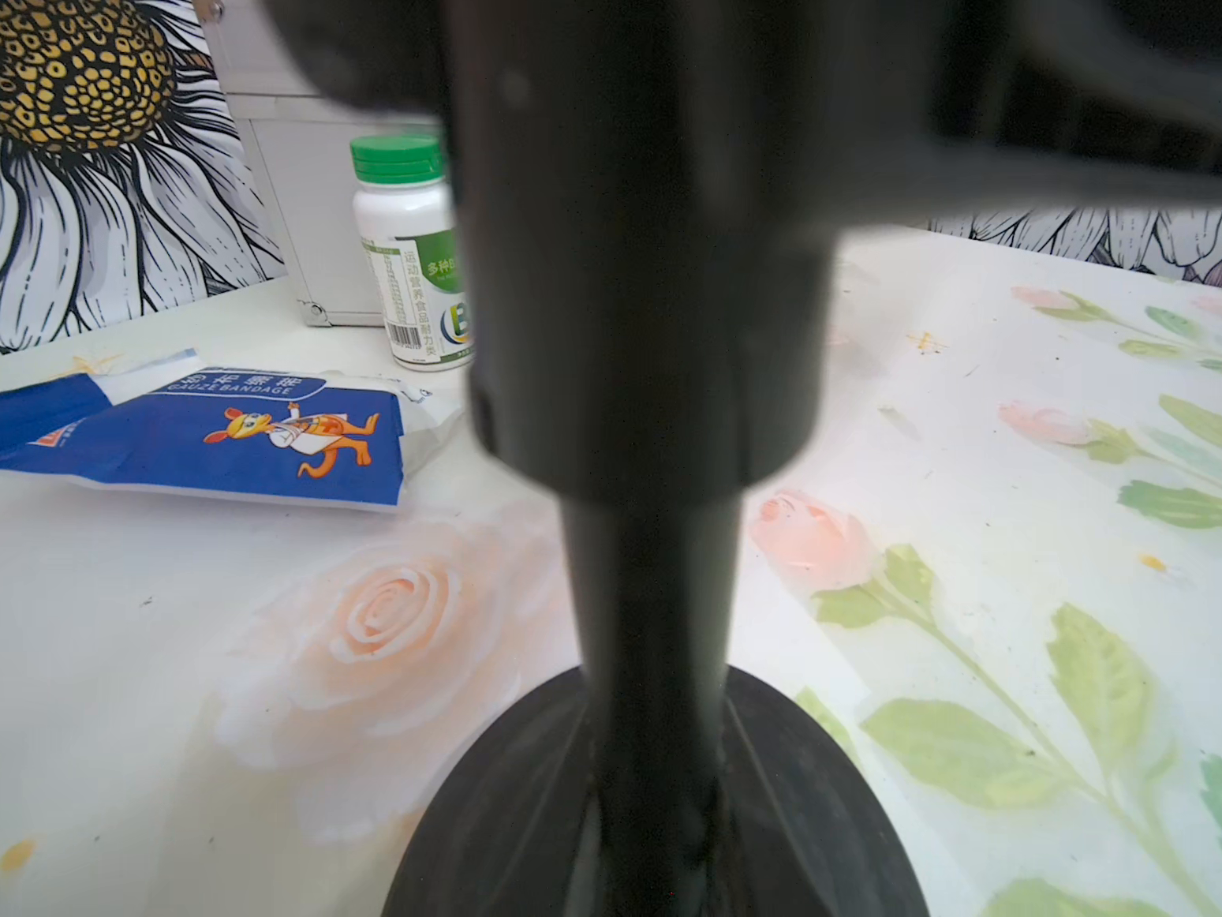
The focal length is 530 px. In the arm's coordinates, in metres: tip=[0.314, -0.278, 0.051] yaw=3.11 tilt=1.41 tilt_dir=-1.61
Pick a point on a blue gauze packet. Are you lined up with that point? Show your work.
Blue gauze packet: pixel (193, 440)
Going straight down, the gripper lands at: (654, 854)
Error right in the picture ~ -0.171 m
Error up in the picture ~ 0.108 m
Picture right, in the arm's axes = (cos(yaw), sin(yaw)) = (cos(3.11), sin(3.11)) = (-1.000, 0.032)
Picture up, in the arm's axes = (-sin(yaw), cos(yaw)) = (-0.032, -1.000)
Move = error right * picture right + error up * picture up = -0.171 * (-1.000, 0.032) + 0.108 * (-0.032, -1.000) = (0.168, -0.113) m
New position = tip + move = (0.314, -0.278) + (0.168, -0.113) = (0.482, -0.391) m
Distance to move = sqrt(0.168**2 + (-0.113)**2) = 0.202 m
Lined up (within 0.02 m)? 0.202 >= 0.02, so no
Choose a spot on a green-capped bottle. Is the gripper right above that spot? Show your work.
Green-capped bottle: pixel (404, 248)
Going straight down, the gripper lands at: (654, 854)
Error right in the picture ~ -0.129 m
Error up in the picture ~ 0.215 m
Picture right, in the arm's axes = (cos(yaw), sin(yaw)) = (cos(3.11), sin(3.11)) = (-1.000, 0.032)
Picture up, in the arm's axes = (-sin(yaw), cos(yaw)) = (-0.032, -1.000)
Move = error right * picture right + error up * picture up = -0.129 * (-1.000, 0.032) + 0.215 * (-0.032, -1.000) = (0.122, -0.219) m
New position = tip + move = (0.314, -0.278) + (0.122, -0.219) = (0.436, -0.497) m
Distance to move = sqrt(0.122**2 + (-0.219)**2) = 0.251 m
Lined up (within 0.02 m)? 0.251 >= 0.02, so no
